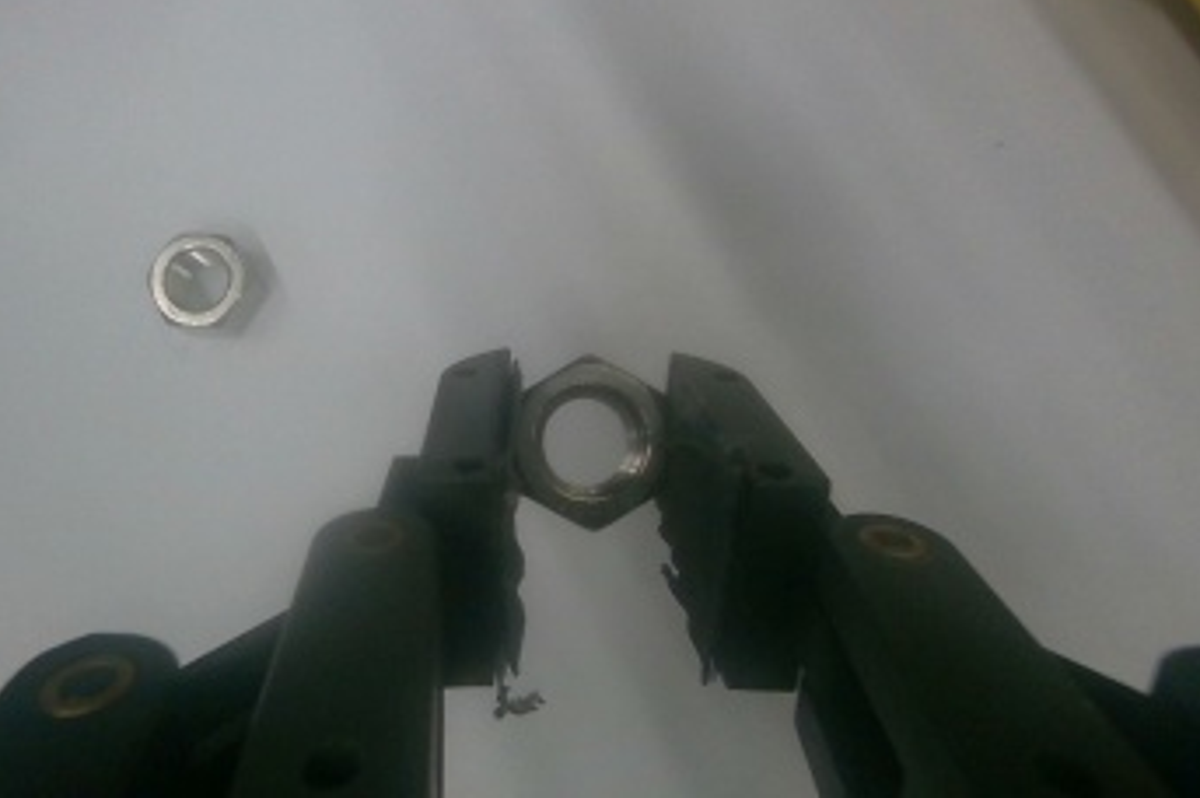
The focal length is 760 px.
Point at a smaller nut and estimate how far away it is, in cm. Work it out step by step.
Location: (197, 278)
Endpoints: (197, 236), (197, 327)
Span in the image = 327 - 236 = 91 px
Real span ≈ 2.1 cm
Depth = focal length × real span / span in the image = 760 × 2.1 / 91 = 17.5 cm
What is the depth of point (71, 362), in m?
0.18
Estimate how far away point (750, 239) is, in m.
0.18
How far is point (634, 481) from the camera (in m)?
0.10
